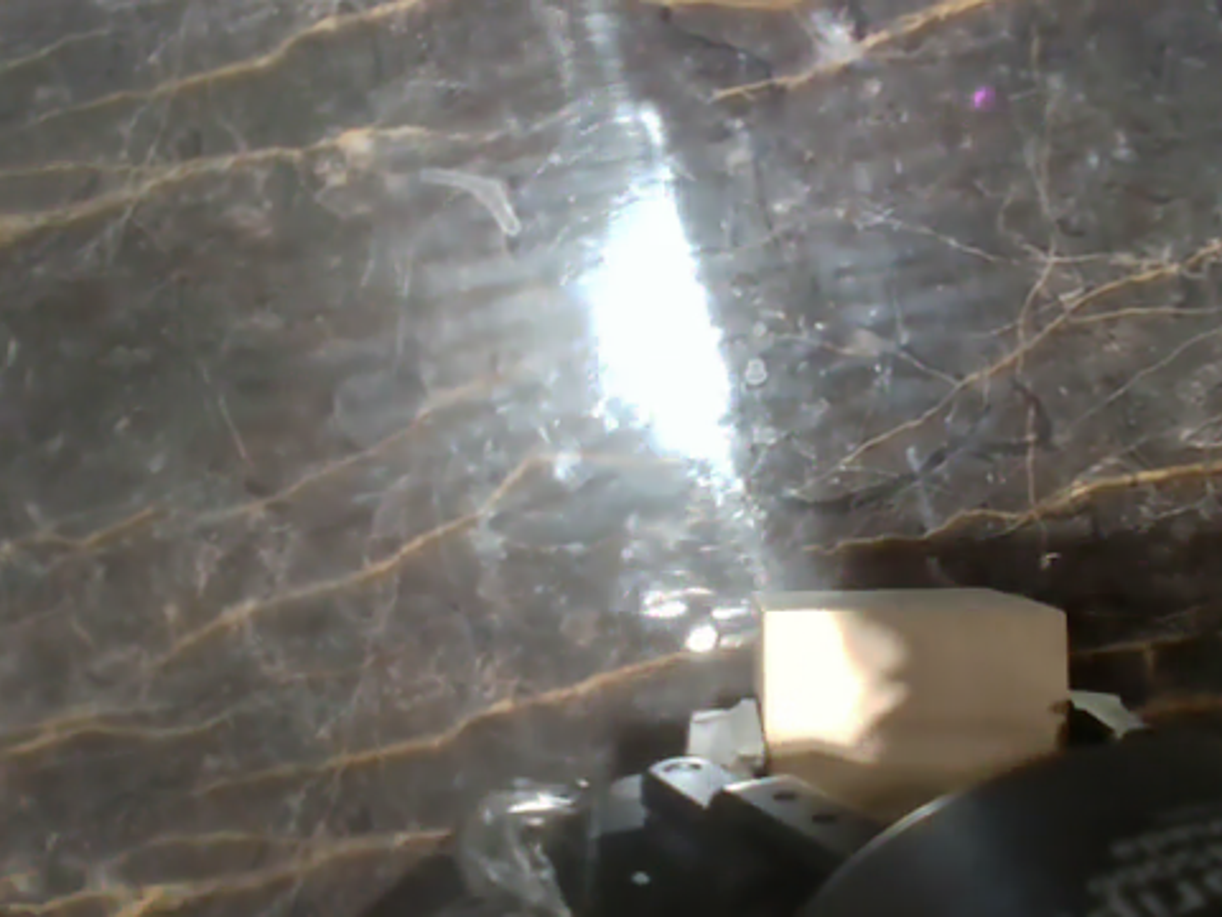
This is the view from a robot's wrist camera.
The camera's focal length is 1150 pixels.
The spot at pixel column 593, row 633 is 0 millimetres above the work surface.
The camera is 237 millimetres above the work surface.
